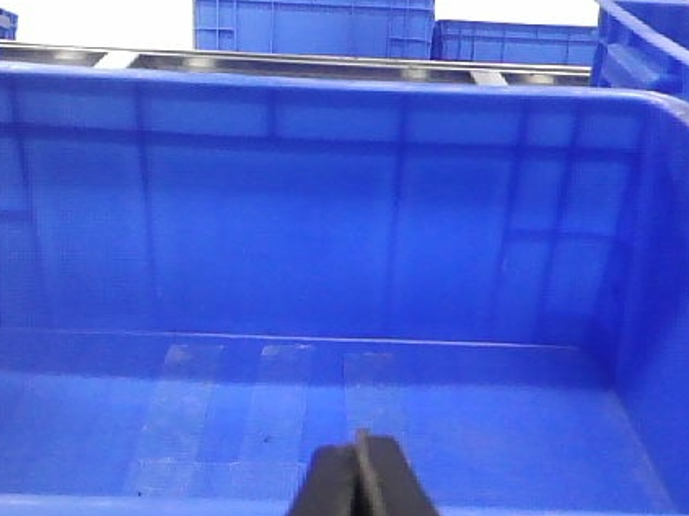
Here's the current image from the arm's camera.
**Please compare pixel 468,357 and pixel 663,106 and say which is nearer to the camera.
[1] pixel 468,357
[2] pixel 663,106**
[2] pixel 663,106

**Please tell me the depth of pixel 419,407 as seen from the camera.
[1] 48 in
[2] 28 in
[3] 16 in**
[3] 16 in

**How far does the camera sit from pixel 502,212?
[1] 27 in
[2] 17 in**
[2] 17 in

